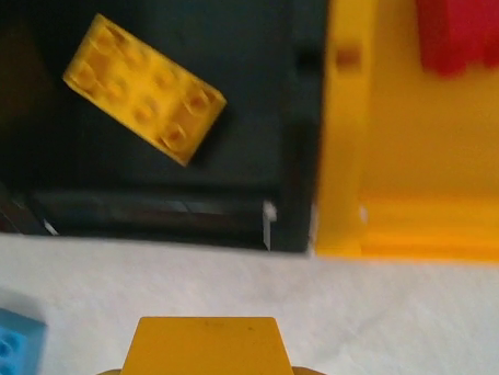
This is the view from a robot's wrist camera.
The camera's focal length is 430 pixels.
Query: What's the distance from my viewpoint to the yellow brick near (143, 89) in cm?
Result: The yellow brick near (143, 89) has a depth from the camera of 17.5 centimetres.
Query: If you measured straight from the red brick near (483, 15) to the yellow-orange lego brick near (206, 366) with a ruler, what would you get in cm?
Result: Taking depth into account, the red brick near (483, 15) and the yellow-orange lego brick near (206, 366) are 14.0 centimetres apart.
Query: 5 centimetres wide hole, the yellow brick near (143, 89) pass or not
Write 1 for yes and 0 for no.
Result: 1
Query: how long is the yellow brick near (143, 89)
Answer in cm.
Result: A ruler laid along the yellow brick near (143, 89) would read about 6.4 centimetres.
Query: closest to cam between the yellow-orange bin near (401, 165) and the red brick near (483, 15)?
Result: Of the yellow-orange bin near (401, 165) and the red brick near (483, 15), the shallower in depth is the red brick.
